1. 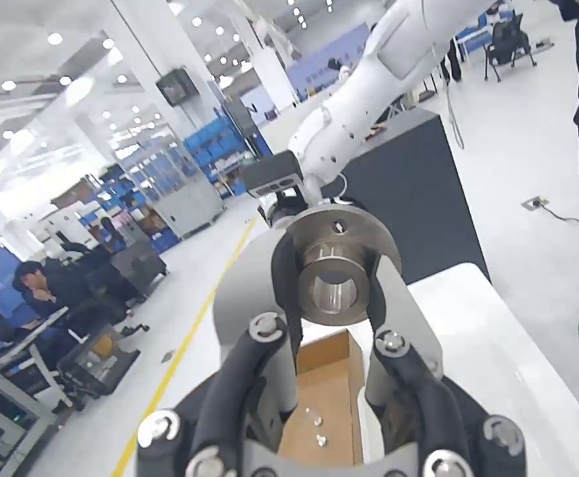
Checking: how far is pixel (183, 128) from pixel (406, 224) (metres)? Approximately 5.26m.
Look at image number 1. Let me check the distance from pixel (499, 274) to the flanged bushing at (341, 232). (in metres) Approximately 1.76m.
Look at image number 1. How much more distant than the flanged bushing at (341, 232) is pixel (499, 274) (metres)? Approximately 1.38m.
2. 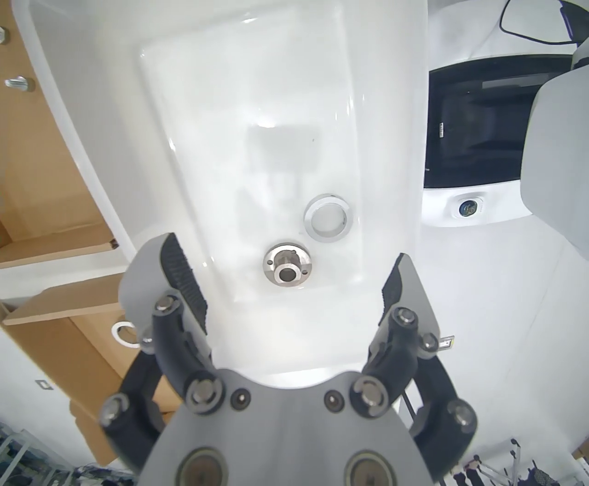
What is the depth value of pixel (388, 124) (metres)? Approximately 0.19m.
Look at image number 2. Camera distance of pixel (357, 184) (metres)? Approximately 0.22m.
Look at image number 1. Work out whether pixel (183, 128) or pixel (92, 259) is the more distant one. Pixel (183, 128).
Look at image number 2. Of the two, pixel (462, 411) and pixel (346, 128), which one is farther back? Pixel (346, 128).
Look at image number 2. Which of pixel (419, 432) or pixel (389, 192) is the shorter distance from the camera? Pixel (419, 432).
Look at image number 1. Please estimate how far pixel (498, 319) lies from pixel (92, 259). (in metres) Approximately 4.79m.
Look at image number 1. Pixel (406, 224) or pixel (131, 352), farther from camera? Pixel (131, 352).
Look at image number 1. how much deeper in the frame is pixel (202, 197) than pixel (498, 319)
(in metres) Approximately 5.65m.
